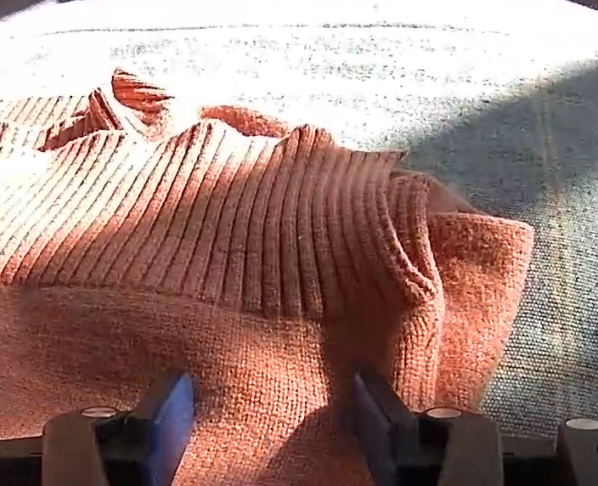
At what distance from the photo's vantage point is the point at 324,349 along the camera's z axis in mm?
171

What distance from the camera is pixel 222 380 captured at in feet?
0.55

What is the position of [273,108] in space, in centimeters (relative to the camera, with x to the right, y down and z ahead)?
(-1.2, -6.4, 29.6)

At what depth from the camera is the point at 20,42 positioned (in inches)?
16.28

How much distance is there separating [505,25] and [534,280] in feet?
0.60

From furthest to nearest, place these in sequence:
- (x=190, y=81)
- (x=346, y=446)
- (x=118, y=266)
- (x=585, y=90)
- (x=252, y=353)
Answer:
(x=190, y=81)
(x=585, y=90)
(x=118, y=266)
(x=252, y=353)
(x=346, y=446)

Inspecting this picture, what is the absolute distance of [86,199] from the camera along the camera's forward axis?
0.766 feet

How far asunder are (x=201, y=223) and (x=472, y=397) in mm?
105

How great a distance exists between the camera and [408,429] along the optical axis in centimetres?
9.8

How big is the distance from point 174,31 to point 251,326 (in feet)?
0.84

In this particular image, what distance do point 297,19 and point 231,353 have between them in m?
0.24

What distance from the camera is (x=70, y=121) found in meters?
0.30

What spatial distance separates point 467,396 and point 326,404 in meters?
0.04

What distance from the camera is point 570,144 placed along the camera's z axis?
9.84 inches

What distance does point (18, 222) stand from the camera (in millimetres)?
229

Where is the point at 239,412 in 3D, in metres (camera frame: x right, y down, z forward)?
(-0.015, 0.044, 0.160)

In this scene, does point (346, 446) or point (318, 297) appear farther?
point (318, 297)

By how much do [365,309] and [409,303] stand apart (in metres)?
0.01

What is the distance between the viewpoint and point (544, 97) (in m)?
0.28

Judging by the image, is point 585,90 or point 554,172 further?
point 585,90

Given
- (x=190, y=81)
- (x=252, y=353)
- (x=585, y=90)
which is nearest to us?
(x=252, y=353)

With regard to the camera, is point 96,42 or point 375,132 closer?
point 375,132

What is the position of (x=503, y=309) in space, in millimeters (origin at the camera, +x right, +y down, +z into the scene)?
(62, 20, 185)
